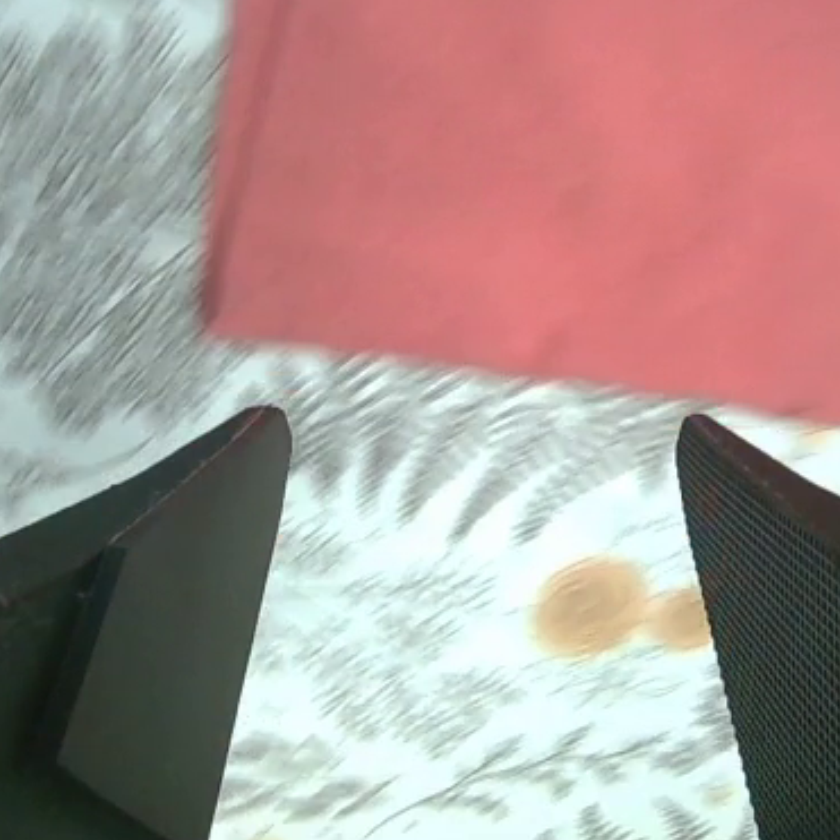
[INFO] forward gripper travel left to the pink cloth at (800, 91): 116 mm
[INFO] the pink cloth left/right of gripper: right
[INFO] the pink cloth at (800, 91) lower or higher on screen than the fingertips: higher
